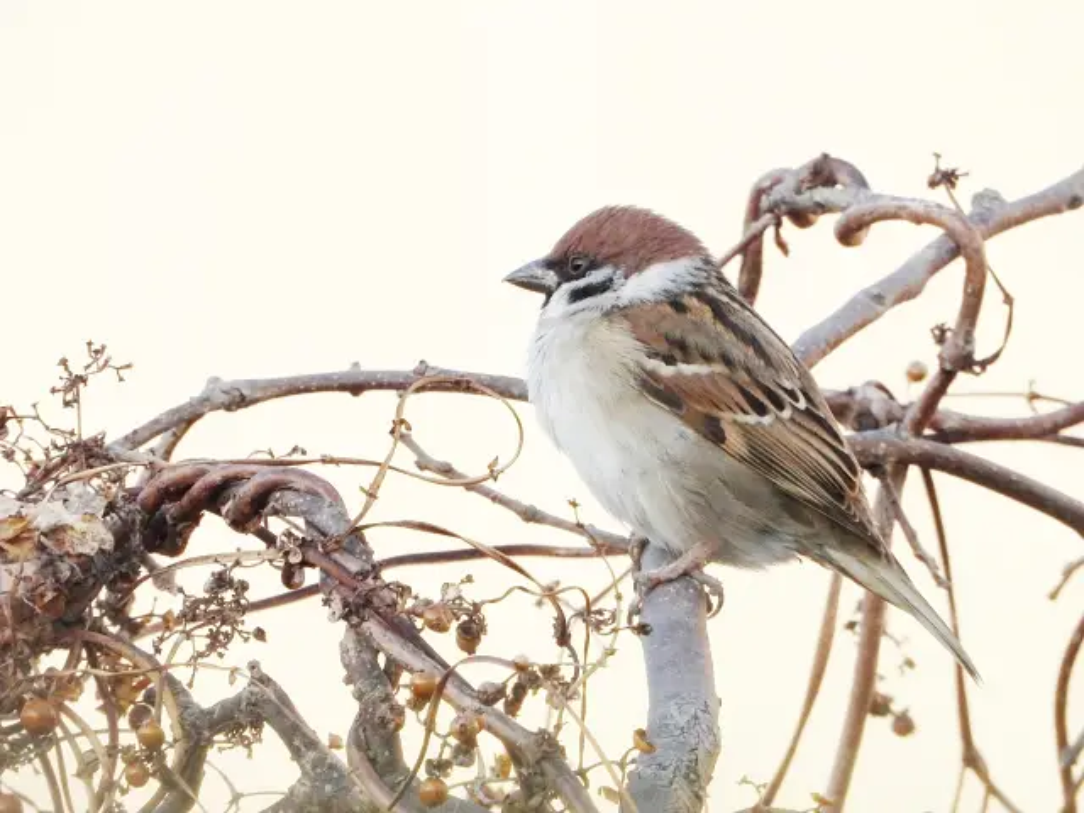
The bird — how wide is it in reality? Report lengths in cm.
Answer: 5.2
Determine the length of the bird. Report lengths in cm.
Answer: 13.0
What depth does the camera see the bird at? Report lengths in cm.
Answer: 47.5
